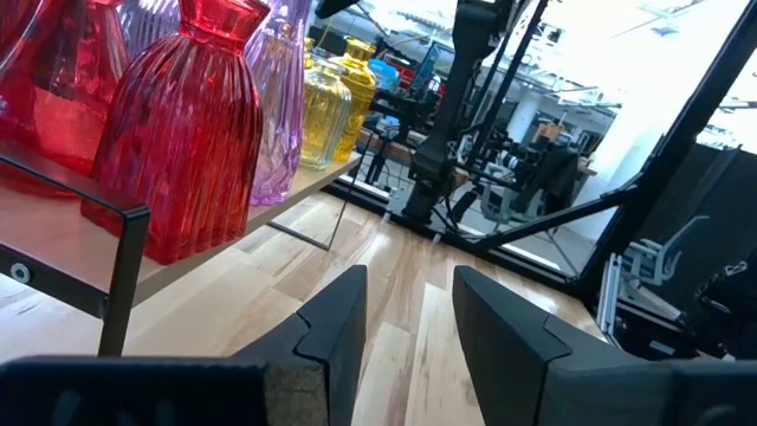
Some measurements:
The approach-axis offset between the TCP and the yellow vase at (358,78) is 31.7 cm.
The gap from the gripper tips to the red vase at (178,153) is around 11.1 cm.
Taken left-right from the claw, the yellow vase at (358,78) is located 3.4 cm to the left.
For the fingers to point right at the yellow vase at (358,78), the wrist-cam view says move up.
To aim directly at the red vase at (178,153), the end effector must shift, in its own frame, up.
